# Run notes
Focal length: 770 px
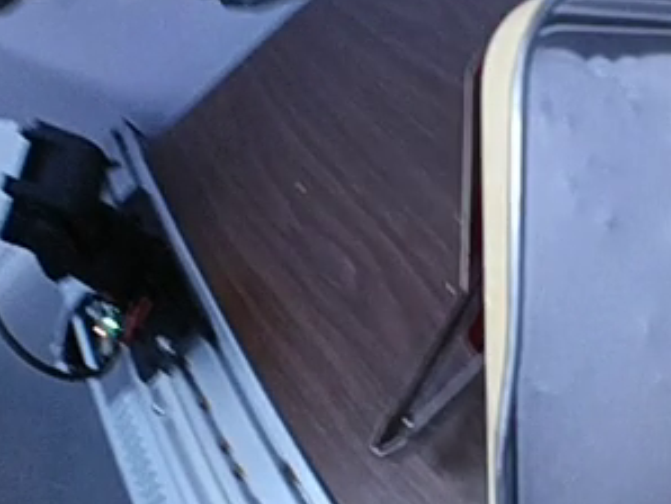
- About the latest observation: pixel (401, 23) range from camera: 60.5 cm
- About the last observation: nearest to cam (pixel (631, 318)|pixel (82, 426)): pixel (631, 318)
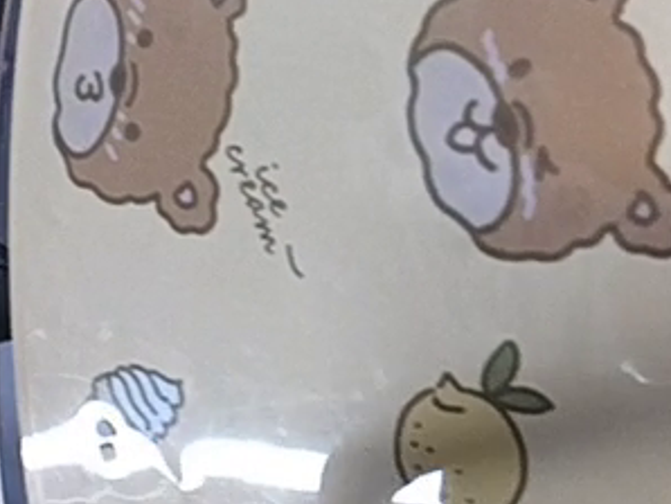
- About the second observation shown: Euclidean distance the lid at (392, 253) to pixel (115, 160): 4.6 cm
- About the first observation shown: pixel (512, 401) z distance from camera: 8.6 cm
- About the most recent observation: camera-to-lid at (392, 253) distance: 9.9 cm
